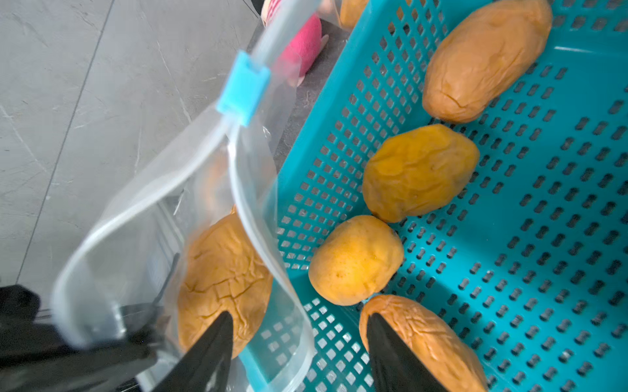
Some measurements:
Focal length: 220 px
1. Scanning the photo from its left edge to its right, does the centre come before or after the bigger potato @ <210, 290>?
after
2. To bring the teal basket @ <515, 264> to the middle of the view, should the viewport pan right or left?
right
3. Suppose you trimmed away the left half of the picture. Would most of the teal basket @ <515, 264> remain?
yes
